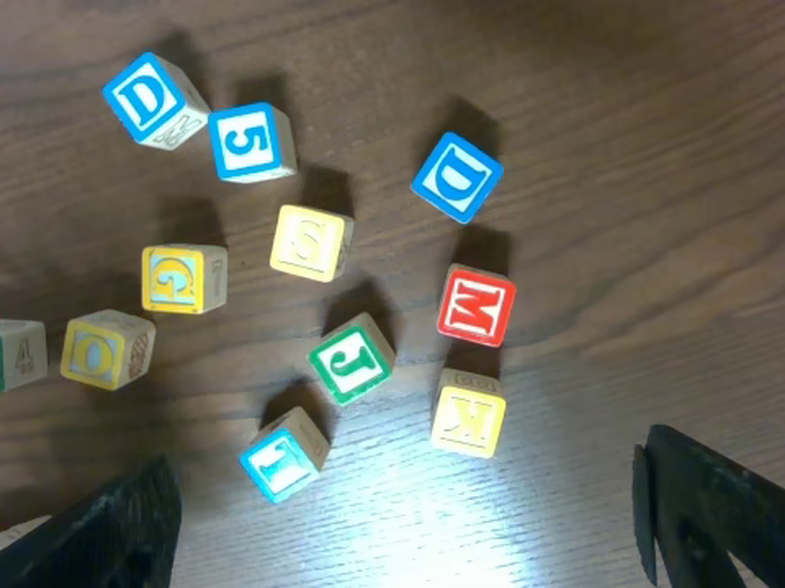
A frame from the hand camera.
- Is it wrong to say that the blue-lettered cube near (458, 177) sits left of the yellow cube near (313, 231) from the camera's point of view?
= yes
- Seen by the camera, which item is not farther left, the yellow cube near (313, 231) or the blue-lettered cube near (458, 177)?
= the blue-lettered cube
